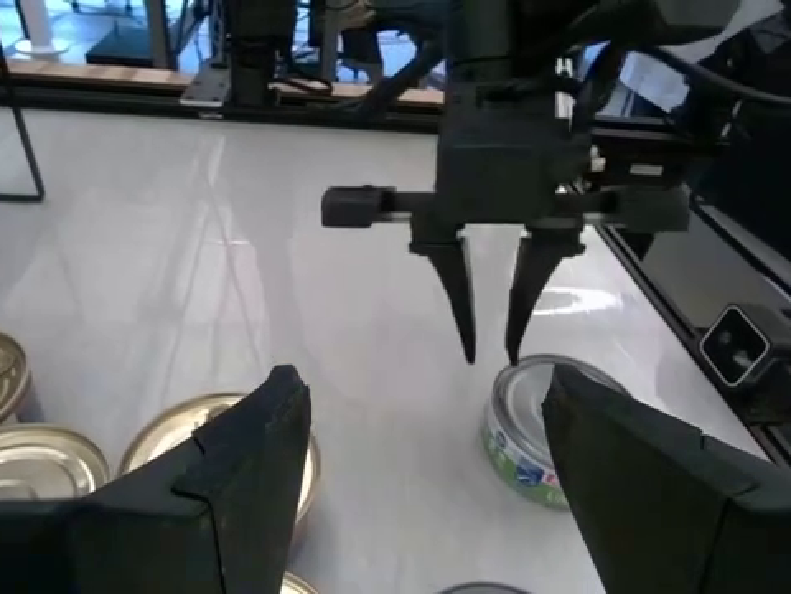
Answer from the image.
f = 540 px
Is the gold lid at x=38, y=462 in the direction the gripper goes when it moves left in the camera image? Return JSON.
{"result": "yes"}
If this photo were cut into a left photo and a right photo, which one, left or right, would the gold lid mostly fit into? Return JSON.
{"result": "left"}
